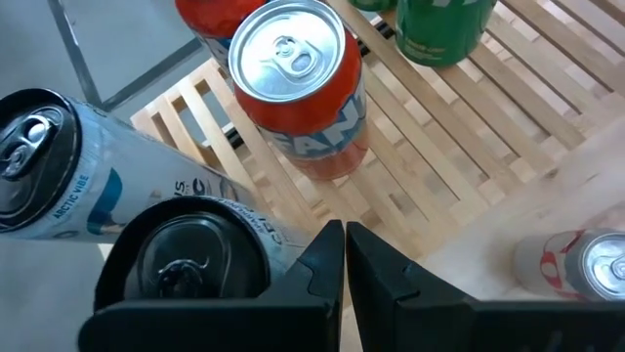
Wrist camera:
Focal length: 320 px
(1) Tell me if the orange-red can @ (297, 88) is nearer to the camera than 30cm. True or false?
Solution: true
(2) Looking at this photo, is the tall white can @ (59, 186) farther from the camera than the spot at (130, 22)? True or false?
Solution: false
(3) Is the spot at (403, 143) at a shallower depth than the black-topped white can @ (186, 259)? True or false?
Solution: false
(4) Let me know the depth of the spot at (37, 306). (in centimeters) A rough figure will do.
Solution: Around 147cm.
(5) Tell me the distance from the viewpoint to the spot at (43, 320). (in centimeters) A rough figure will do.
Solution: Somewhere near 145cm.
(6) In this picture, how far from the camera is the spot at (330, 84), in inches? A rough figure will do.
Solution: Maybe 5in.
